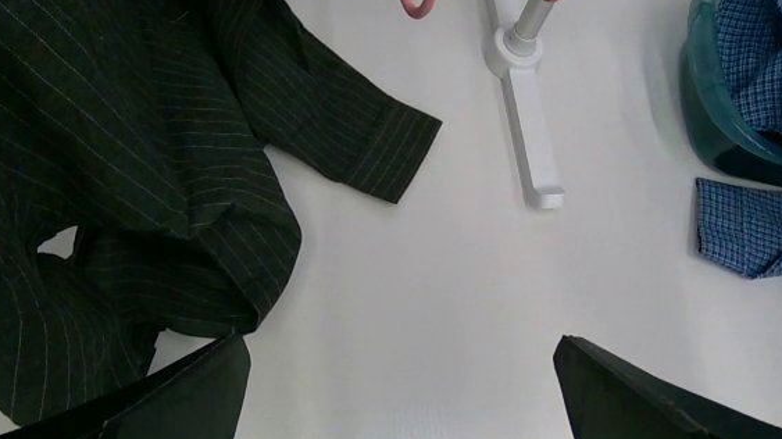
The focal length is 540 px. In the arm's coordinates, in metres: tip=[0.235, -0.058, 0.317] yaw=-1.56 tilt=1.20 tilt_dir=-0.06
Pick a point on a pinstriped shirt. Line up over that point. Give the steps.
Pinstriped shirt: at (89, 34)
Going straight down, the gripper lands at: (334, 427)
Offset right in the picture ≈ -0.139 m
Offset up in the picture ≈ 0.160 m
Picture right, in the arm's axes = (cos(yaw), sin(yaw)) = (cos(-1.56), sin(-1.56)) = (0.011, -1.000)
Picture up, in the arm's axes = (-sin(yaw), cos(yaw)) = (1.000, 0.011)
Move = offset right · picture right + offset up · picture up = -0.139 · (0.011, -1.000) + 0.160 · (1.000, 0.011) = (0.158, 0.141) m
New position = tip + move = (0.235, -0.058) + (0.158, 0.141) = (0.393, 0.083) m
Distance to move = √(0.158² + 0.141²) = 0.212 m
Lined up before moving (within 0.02 m)? 0.212 ≥ 0.02, so no
